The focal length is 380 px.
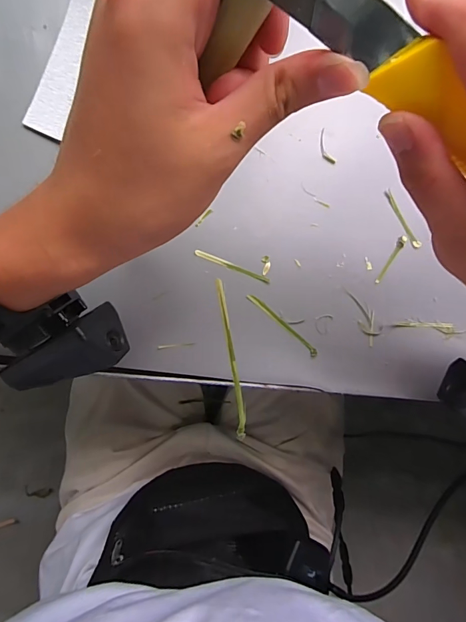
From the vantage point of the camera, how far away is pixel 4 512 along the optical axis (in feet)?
3.27

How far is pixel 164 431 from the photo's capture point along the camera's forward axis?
519mm

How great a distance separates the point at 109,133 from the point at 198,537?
1.333 ft

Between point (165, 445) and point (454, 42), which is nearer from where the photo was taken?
point (454, 42)

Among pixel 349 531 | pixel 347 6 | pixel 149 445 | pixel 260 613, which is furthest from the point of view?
pixel 349 531

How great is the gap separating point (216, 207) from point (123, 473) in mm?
376

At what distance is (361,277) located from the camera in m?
0.29

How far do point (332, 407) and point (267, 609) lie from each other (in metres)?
0.35

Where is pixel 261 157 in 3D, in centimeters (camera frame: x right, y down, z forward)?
(2.1, -11.4, 28.4)

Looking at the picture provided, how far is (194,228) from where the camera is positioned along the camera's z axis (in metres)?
0.28

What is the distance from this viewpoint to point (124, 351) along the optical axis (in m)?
0.21

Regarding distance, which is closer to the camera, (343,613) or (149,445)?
(343,613)

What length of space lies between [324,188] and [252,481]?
36.8cm

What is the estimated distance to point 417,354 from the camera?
28.4 cm

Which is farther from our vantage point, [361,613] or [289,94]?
[361,613]

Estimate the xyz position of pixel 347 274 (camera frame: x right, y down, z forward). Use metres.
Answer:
(0.086, -0.027, 0.288)

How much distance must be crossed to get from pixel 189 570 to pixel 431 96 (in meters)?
0.40

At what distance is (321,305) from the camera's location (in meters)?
0.28

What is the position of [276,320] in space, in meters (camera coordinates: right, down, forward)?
(0.032, 0.007, 0.278)

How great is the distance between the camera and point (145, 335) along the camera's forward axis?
10.44 inches

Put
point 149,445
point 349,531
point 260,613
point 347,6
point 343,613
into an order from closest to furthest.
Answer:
1. point 347,6
2. point 260,613
3. point 343,613
4. point 149,445
5. point 349,531

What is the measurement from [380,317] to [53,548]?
19.02 inches

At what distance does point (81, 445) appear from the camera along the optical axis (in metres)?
0.50
